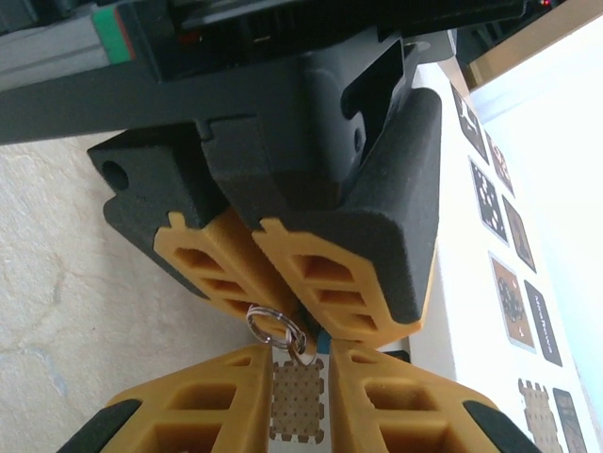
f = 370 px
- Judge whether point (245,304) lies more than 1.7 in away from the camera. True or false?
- True
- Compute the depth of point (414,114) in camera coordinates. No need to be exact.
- 0.08 m
